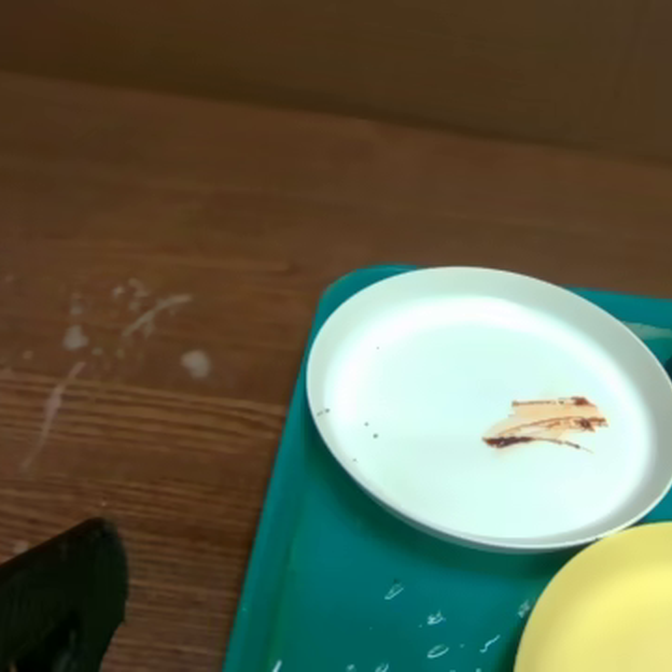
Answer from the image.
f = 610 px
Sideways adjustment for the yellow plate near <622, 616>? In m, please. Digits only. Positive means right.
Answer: +0.079
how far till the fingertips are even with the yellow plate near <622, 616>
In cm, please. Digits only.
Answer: 8.9
